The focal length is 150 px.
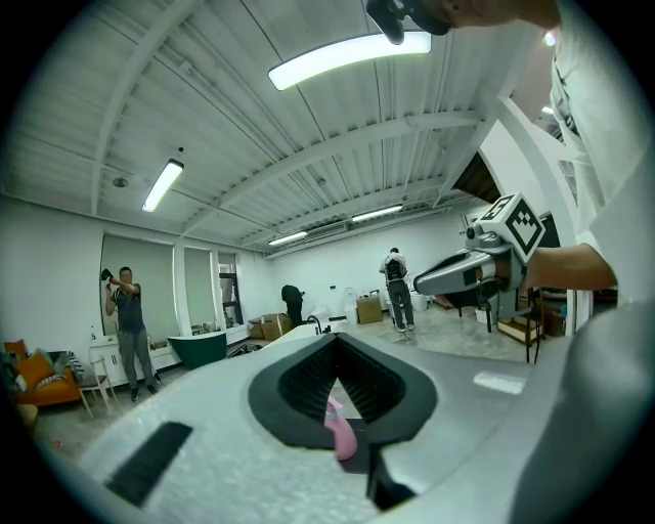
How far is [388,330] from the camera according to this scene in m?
3.08

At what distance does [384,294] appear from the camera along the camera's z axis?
444.4cm

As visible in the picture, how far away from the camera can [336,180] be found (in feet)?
8.57

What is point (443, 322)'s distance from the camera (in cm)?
251.3

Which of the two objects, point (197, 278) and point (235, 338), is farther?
point (235, 338)

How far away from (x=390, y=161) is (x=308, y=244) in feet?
11.08

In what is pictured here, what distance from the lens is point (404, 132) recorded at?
1451mm

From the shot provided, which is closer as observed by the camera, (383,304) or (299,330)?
(299,330)

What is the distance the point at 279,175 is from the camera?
6.279 ft

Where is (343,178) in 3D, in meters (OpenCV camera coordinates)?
(0.222, -1.470, 2.587)

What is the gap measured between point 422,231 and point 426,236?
199 mm

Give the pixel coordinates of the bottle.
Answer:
(341, 437)

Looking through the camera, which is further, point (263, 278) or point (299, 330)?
point (263, 278)

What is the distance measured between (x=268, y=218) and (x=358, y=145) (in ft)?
8.49

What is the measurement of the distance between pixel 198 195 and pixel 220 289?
2749 millimetres

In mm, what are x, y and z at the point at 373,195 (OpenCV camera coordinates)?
(931, -1428, 3224)

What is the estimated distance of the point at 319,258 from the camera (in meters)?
5.06

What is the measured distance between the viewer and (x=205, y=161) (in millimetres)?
1450
